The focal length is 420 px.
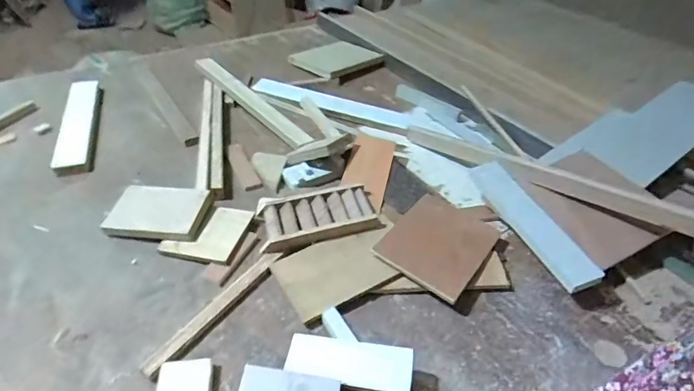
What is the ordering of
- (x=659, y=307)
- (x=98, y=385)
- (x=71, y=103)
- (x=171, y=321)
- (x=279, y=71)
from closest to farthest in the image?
(x=98, y=385) → (x=171, y=321) → (x=659, y=307) → (x=71, y=103) → (x=279, y=71)

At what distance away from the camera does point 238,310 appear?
0.55m

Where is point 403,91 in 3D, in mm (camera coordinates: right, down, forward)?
(140, -257, 1048)

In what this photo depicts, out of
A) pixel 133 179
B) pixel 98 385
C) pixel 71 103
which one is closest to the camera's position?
pixel 98 385

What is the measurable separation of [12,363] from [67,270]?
13.6 centimetres

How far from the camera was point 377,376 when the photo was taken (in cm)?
45.8

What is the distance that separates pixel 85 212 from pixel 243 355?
15.19 inches

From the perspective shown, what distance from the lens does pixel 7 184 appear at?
0.73 meters

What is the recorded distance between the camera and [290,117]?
0.92 meters

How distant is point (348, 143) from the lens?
78.9 cm

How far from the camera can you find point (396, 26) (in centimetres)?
132.1

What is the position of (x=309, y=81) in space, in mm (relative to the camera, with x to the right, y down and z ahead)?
(-98, -295, 1101)

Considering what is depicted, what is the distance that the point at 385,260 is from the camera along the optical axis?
1.939ft

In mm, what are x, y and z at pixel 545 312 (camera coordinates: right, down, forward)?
(268, 158, 573)

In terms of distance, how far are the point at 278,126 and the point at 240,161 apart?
5.43 inches

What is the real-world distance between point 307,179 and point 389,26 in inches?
32.03

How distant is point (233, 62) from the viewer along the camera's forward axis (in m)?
1.15

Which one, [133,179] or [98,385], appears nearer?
[98,385]

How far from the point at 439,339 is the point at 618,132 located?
1.797 ft

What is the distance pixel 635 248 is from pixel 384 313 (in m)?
0.49

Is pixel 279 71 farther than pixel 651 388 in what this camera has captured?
Yes

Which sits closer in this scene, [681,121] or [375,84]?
[681,121]

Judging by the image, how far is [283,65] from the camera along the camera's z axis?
1281mm
